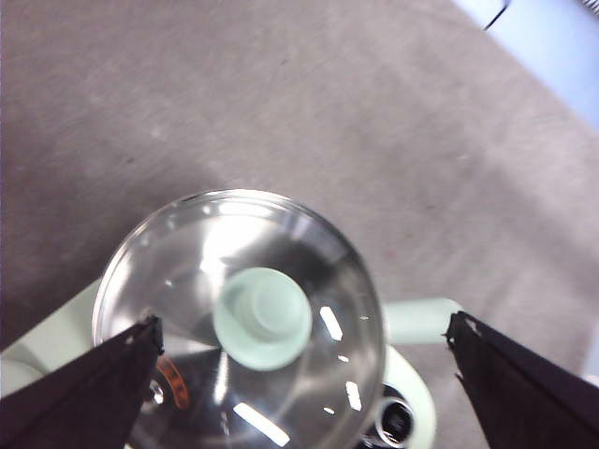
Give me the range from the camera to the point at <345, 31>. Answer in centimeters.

57 cm

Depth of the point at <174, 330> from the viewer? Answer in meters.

0.22 m

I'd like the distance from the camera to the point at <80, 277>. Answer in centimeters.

34 cm

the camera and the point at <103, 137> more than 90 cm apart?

no

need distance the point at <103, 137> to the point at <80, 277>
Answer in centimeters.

13 cm

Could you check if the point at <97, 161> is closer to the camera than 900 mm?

yes

